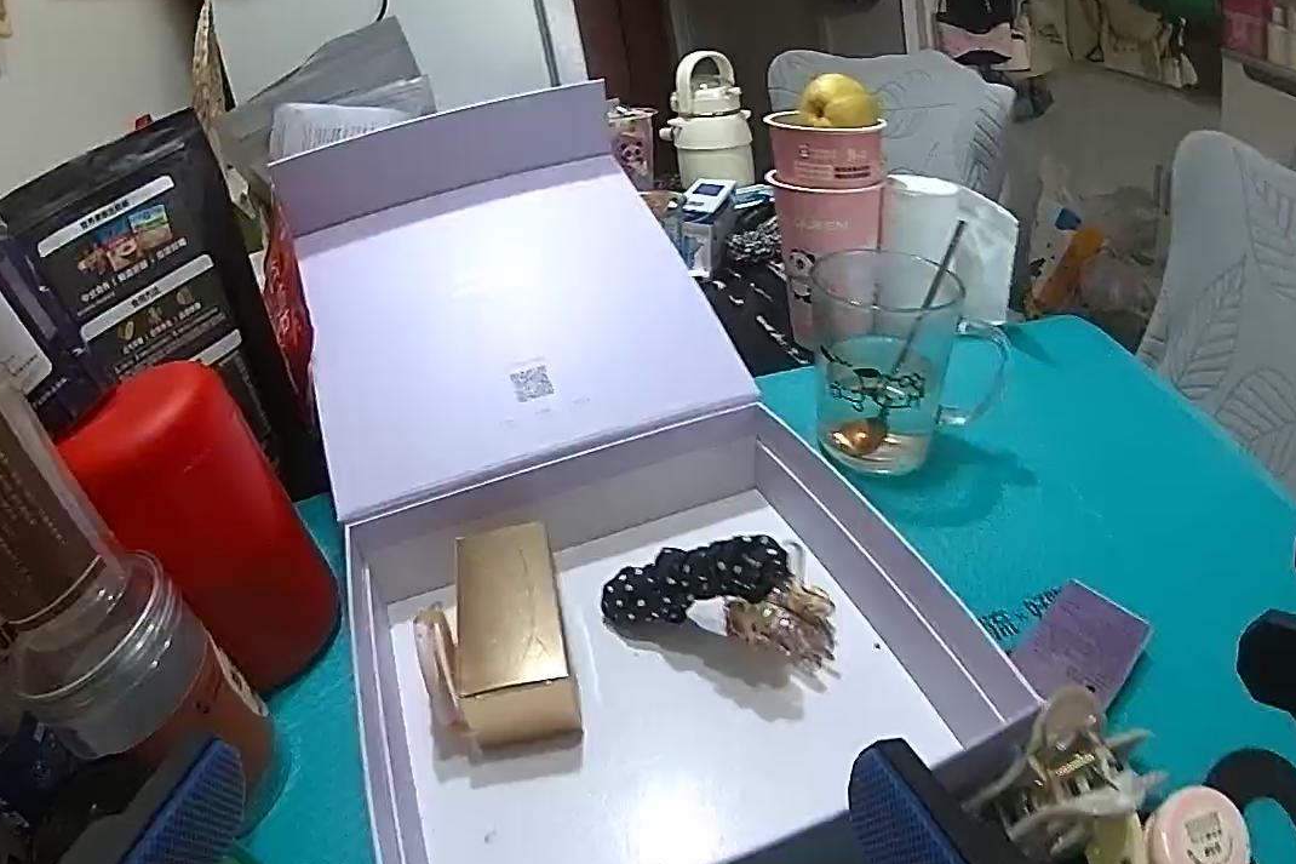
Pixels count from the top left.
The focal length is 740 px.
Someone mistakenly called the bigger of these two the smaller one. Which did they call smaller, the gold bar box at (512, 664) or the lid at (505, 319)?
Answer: the lid
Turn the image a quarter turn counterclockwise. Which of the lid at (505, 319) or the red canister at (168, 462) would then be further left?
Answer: the lid
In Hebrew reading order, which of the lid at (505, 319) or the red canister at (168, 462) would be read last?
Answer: the red canister
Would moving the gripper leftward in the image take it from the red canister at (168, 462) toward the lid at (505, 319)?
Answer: no
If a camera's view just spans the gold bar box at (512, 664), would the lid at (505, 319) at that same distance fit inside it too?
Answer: no
